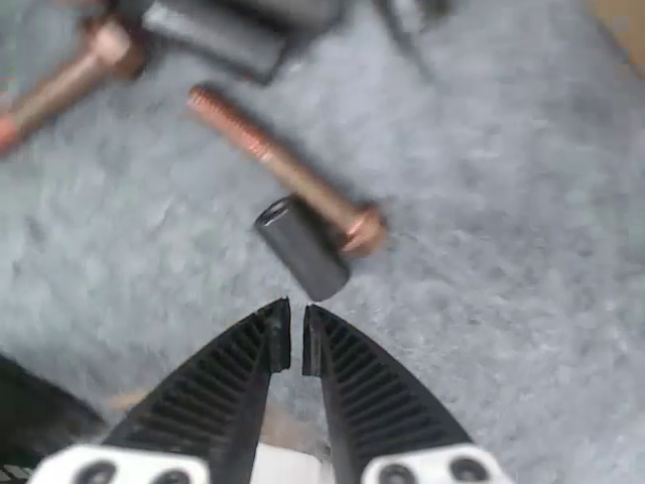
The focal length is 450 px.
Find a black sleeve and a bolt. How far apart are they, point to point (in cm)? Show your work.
Black sleeve: pixel (303, 258), depth ≈ 14.8 cm
Bolt: pixel (287, 171), depth ≈ 14.4 cm
Offset in the image plane ≈ 2.8 cm
Depth offset = 14.8 - 14.4 = 0.4 cm
Distance = √(offset in the image plane² + depth offset²) = √(2.8² + 0.4²) = 2.8 cm
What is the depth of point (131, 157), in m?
0.15
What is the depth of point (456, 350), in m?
0.18
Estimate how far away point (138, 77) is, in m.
0.14
